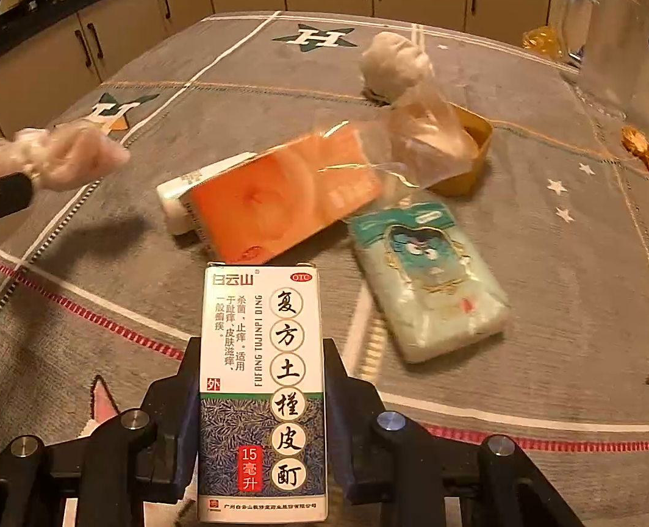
- How far away does the grey tablecloth at x=570, y=257 sit from the point where this was shot? Give it in centimeters. Use a full sentence.
- The distance from the camera to the grey tablecloth at x=570, y=257 comes out to 19.5 cm.
- closest to cam between the teal tissue pack at x=430, y=282 and the white wad at x=393, y=65? Use a full sentence.
- Of the teal tissue pack at x=430, y=282 and the white wad at x=393, y=65, the camera is closer to the teal tissue pack.
- distance from camera to pixel x=266, y=324? Give it in centimeters. Use a full sentence.
- The distance from the camera to pixel x=266, y=324 is 10.4 cm.
- Straight-line distance, the grey tablecloth at x=570, y=257 to the teal tissue pack at x=430, y=282? Give it in centimeters. Reply in plain English.
- Straight-line distance, the grey tablecloth at x=570, y=257 to the teal tissue pack at x=430, y=282: 11.4 cm.
